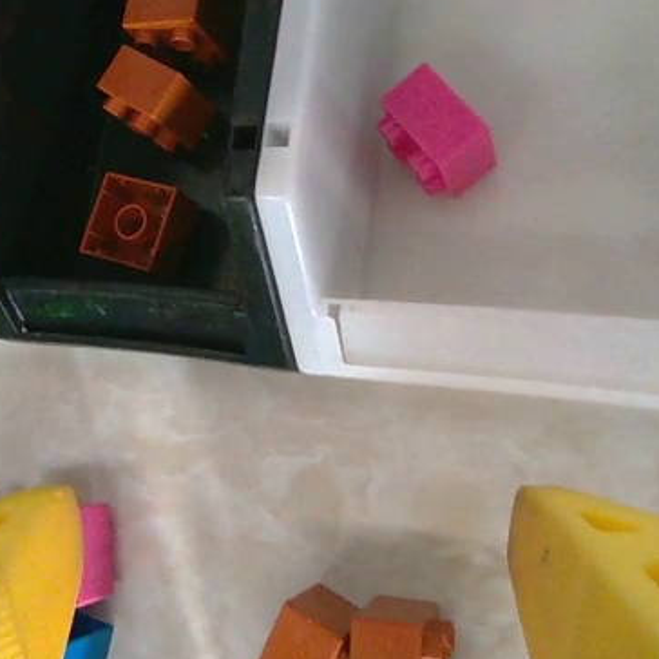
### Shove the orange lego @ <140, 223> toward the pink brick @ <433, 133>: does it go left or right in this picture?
Right

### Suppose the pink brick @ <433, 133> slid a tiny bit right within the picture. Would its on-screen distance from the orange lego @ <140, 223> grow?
Yes

